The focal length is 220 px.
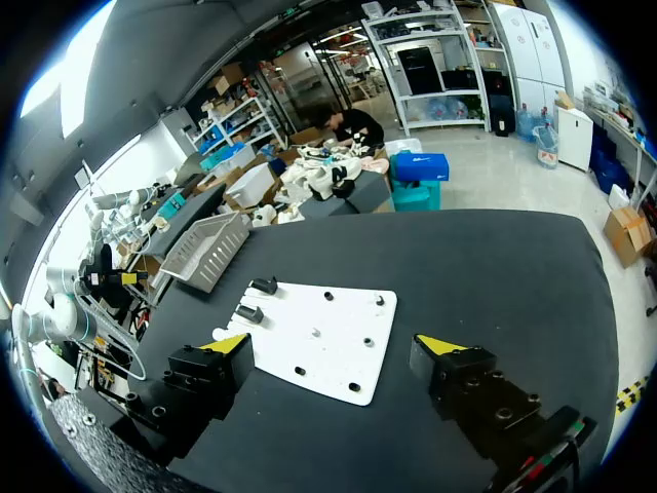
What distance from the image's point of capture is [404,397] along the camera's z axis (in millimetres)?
200

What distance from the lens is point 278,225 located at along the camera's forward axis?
0.57m

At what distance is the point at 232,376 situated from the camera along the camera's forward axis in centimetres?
7.2

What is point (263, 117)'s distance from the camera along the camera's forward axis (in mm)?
2973

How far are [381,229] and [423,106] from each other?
9.671ft

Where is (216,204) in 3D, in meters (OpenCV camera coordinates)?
(-0.843, -0.383, 1.369)

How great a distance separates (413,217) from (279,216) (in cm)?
76.1

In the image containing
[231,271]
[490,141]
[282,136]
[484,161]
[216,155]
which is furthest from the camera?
[282,136]

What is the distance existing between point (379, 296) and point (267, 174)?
6.175 feet

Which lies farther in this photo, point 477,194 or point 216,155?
point 216,155

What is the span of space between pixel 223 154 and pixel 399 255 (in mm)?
2940

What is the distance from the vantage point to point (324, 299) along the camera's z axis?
0.33m

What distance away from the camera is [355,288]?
1.093ft

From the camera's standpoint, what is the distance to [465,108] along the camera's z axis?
1915 mm

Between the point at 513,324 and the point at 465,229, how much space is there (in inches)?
7.10

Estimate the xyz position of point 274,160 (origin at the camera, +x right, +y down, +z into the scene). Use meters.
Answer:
(-0.804, -1.340, 2.696)

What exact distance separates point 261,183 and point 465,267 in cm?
184.9

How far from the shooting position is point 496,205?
1.22 meters

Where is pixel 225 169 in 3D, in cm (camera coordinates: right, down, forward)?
(-137.7, -112.7, 236.5)

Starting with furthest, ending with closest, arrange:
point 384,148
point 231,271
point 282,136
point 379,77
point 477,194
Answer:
point 379,77, point 282,136, point 477,194, point 384,148, point 231,271

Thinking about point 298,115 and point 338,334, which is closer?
point 338,334

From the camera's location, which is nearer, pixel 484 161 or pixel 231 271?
pixel 231 271

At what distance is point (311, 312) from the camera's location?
32.3 cm
